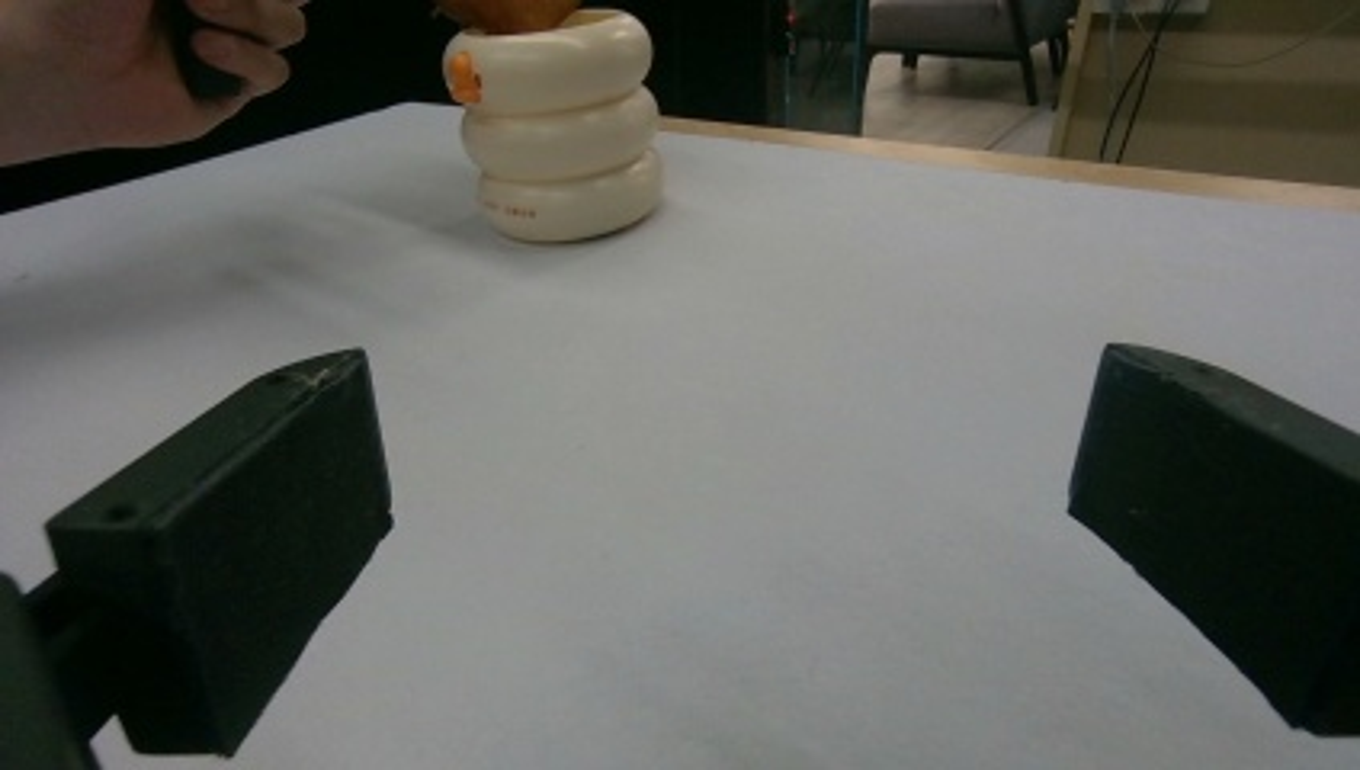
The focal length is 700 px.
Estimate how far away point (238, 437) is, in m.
0.07
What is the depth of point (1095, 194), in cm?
36.1
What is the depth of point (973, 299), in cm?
28.2
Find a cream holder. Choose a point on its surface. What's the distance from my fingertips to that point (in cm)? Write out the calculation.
Where the fingertips would meet: at (733, 425), depth ~ 11.2 cm
Cream holder: at (559, 104), depth ~ 32.3 cm
Forward = object depth - fingertip depth = 32.3 - 11.2 = 21.1 cm
Right of the fingertips ~ -6.4 cm
Down from the fingertips ~ -13.7 cm
Distance = sqrt(forward**2 + right**2 + down**2) = sqrt(21.1**2 + (-6.4)**2 + (-13.7)**2) = 26.0 cm
